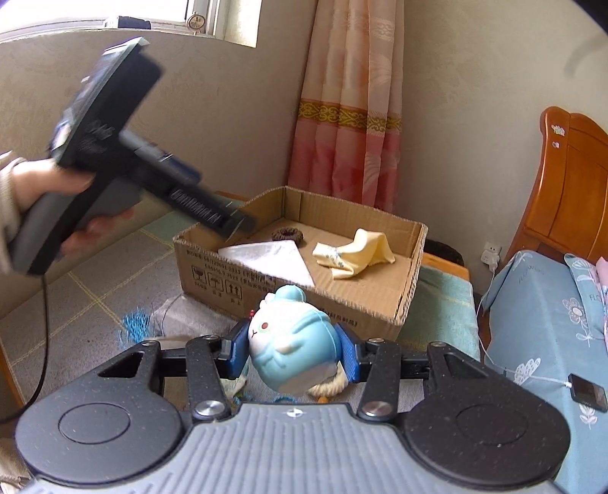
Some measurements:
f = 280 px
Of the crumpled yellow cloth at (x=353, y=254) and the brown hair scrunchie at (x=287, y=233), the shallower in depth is the crumpled yellow cloth.
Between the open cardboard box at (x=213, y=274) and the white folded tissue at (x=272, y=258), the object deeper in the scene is the white folded tissue.
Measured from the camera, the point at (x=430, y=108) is 96.3 cm away.
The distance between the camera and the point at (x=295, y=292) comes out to 13.6 cm.
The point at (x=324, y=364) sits 10.8 cm from the camera.
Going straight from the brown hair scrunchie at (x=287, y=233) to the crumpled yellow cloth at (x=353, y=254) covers 11.5 cm.
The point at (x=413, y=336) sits 30.8 cm from the camera.
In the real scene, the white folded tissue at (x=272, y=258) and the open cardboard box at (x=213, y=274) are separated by 10.1 cm, point to point.
